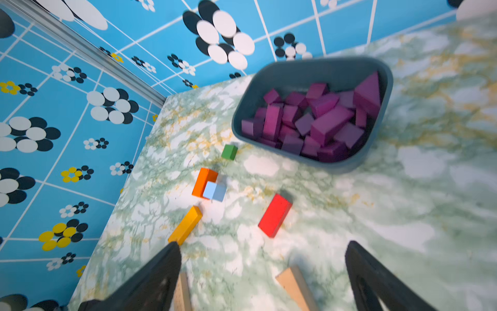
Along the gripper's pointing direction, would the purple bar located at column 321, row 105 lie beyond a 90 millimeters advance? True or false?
True
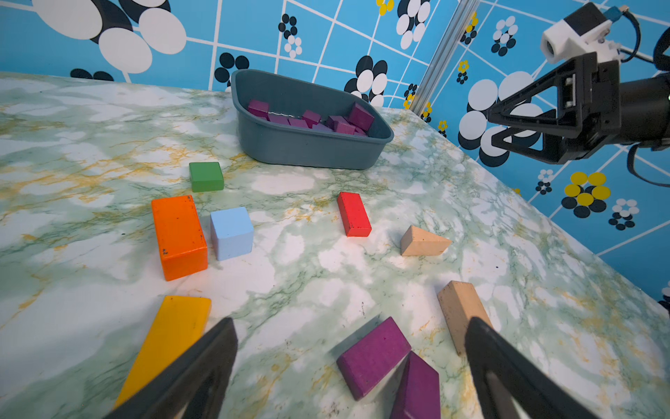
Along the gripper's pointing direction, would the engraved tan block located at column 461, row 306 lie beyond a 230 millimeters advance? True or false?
False
